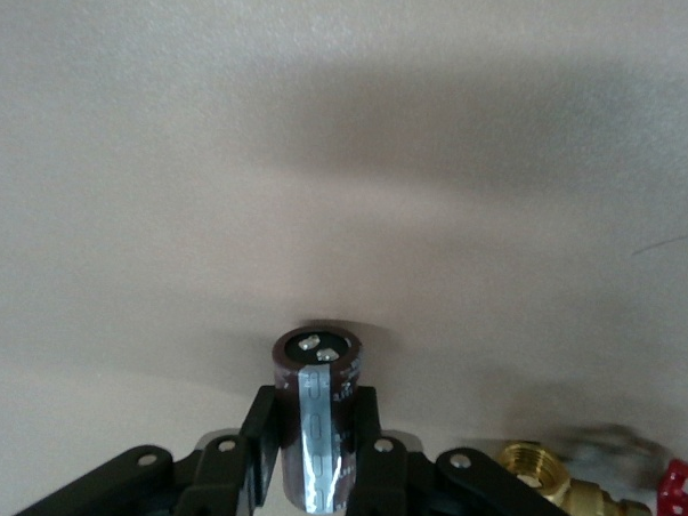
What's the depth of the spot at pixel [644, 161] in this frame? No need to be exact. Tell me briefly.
Maybe 134 mm.
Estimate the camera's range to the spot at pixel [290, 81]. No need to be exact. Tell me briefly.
137 mm, roughly.
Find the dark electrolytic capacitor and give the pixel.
[316, 420]
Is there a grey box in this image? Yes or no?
no
